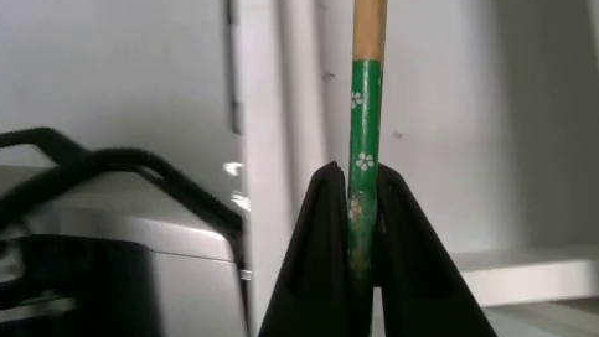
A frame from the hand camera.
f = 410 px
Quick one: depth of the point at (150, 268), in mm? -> It's roughly 481 mm from the lens.
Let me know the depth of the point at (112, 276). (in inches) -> 19.7 in or so.
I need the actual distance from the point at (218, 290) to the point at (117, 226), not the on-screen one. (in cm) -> roughly 14.4 cm
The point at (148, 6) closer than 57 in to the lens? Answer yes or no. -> yes
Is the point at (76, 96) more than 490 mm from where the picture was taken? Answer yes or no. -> yes
